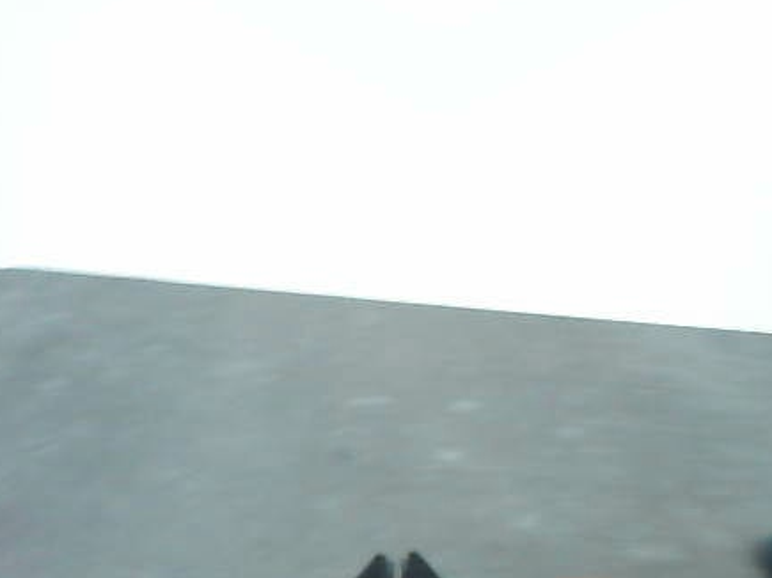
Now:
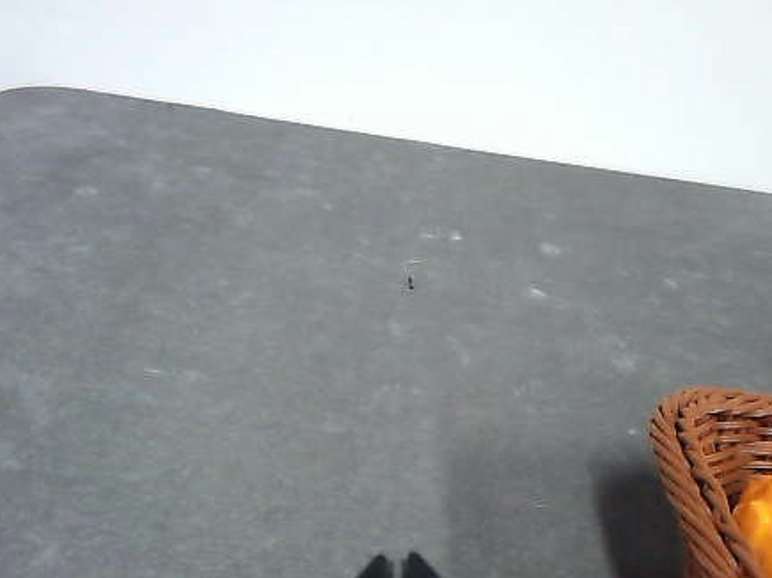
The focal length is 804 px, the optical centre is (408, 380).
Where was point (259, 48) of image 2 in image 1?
[201, 228]
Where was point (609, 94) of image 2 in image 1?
[512, 251]
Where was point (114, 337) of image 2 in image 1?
[82, 541]
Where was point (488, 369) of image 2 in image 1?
[407, 540]
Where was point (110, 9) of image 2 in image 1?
[65, 202]
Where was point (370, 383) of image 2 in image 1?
[305, 565]
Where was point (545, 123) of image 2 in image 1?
[459, 277]
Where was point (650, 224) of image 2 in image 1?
[552, 369]
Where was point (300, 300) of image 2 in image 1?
[244, 484]
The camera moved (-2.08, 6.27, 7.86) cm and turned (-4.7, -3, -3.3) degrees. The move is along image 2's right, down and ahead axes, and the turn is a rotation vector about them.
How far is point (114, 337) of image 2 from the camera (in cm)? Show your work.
Match in image 1: (82, 541)
Lens distortion: small
Without the rotation = (82, 541) rotated by (4.7, 3, 3.3) degrees = (127, 454)
Shift in y = 454 - 337 = 117 px
Pixels from centre = 454 - 380 = 74 px
Depth = (focal length * move down - pixels from centre * move ahead) / shift = (804 * 6.27 - 74 * 7.86) / 117 = (5041.08 - 581.64) / 117 = 4459.44 / 117 = 38.1 cm
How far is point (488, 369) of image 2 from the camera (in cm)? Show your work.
Match in image 1: (407, 540)
Lens distortion: small
Without the rotation = (407, 540) rotated by (4.7, 3, 3.3) degrees = (442, 473)
Shift in y = 473 - 369 = 104 px
Pixels from centre = 473 - 380 = 93 px
Depth = (focal length * move down - pixels from centre * move ahead) / shift = (804 * 6.27 - 93 * 7.86) / 104 = (5041.08 - 730.98) / 104 = 4310.1 / 104 = 41.4 cm
